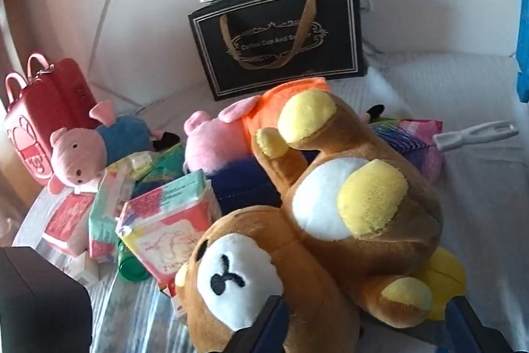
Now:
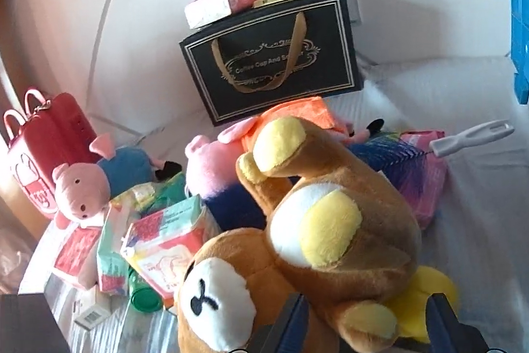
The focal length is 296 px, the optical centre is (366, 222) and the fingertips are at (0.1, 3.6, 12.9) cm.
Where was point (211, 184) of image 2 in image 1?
[211, 163]
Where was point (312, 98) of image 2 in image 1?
[315, 80]
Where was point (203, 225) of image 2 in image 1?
[208, 199]
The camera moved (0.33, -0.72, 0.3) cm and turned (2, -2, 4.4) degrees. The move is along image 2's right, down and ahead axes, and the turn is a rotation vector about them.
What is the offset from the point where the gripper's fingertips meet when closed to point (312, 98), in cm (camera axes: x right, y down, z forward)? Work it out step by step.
Match in image 1: (315, 80)
Lens distortion: too large to triangulate
Depth by eye ≈ 26.2 cm
Right of the camera ≈ -5.2 cm
Down from the camera ≈ -11.8 cm
From the fingertips = (right, down, depth) - fingertips = (-5.2, -11.8, 26.2) - (0.1, 3.6, 12.9) = (-5.3, -15.4, 13.3) cm
Is that point where the fingertips would close? no
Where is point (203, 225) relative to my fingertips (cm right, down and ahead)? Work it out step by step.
Match in image 1: (208, 199)
Lens distortion: too large to triangulate
Depth by eye ≈ 18.3 cm
Right of the camera ≈ -11.4 cm
Down from the camera ≈ 0.2 cm
From the fingertips = (right, down, depth) - fingertips = (-11.4, 0.2, 18.3) - (0.1, 3.6, 12.9) = (-11.5, -3.4, 5.4) cm
Is that point where the fingertips would close? no
